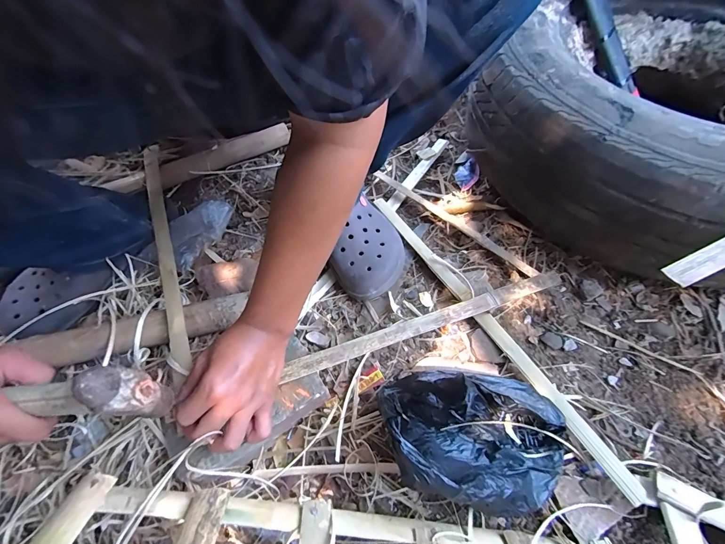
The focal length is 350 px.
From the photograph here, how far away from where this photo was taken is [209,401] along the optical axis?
317 mm

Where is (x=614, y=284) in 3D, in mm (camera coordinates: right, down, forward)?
(368, 18, 511)

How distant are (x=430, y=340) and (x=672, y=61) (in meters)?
0.689

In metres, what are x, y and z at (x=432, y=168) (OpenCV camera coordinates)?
(0.126, -0.186, 0.630)

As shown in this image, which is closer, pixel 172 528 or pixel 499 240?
pixel 172 528

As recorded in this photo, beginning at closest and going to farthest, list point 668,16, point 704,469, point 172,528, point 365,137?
point 365,137, point 172,528, point 704,469, point 668,16

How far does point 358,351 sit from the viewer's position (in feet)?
1.331

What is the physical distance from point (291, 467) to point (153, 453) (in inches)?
5.81

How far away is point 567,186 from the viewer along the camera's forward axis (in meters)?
0.434

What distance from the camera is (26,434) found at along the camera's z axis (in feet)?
0.872

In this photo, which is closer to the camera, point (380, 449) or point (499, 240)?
point (380, 449)

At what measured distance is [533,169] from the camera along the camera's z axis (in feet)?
1.531

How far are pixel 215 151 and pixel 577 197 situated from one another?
583 millimetres

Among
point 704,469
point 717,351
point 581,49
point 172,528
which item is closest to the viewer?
point 172,528

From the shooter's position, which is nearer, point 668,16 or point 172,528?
point 172,528

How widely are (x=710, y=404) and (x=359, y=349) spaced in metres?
0.451

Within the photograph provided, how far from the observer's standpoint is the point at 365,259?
0.490m

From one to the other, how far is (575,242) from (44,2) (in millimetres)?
622

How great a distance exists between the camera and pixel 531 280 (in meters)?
0.486

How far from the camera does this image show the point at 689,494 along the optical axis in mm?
365

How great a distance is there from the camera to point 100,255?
18.60 inches

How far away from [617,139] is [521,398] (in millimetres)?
307

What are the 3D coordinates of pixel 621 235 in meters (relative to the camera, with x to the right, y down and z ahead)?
(0.318, -0.045, 0.429)
